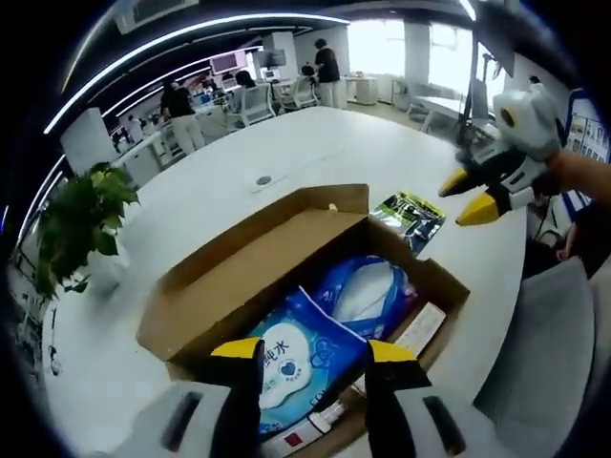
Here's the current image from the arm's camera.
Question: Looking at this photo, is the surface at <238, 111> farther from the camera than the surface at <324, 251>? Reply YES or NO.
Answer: YES.

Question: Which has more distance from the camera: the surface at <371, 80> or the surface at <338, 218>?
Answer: The surface at <371, 80>.

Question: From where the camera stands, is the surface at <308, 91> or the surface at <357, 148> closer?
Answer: The surface at <357, 148>.

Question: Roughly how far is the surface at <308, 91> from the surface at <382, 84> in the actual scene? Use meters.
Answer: 2.12 m.

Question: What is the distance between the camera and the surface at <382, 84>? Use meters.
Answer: 3.10 m.

